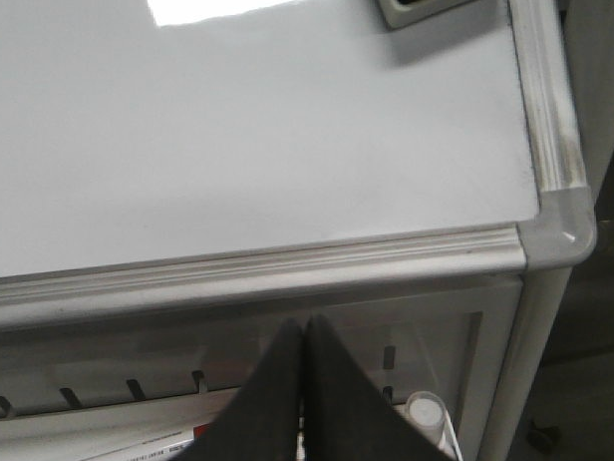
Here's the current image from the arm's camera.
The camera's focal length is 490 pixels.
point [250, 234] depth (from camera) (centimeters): 20.3
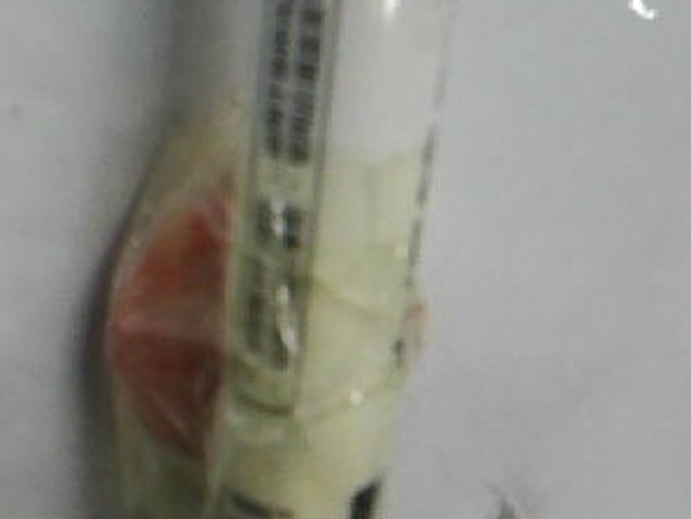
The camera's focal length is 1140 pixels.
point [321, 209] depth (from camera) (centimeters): 8.5
